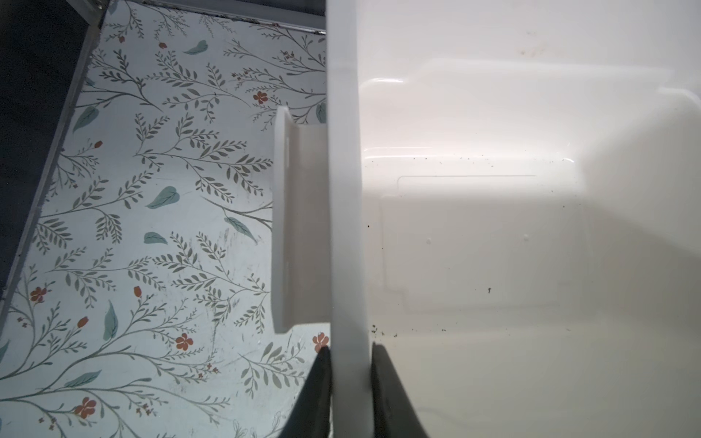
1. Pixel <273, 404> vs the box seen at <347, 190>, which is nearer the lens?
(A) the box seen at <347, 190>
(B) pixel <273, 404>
A
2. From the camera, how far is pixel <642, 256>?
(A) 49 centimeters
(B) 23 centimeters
B
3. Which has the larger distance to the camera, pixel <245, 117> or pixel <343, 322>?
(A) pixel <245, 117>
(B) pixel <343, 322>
A
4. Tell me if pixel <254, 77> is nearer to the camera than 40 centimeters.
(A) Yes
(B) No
A
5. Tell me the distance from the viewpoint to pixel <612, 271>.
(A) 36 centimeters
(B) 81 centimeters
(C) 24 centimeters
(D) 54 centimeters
C
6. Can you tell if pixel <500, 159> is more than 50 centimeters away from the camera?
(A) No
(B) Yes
A
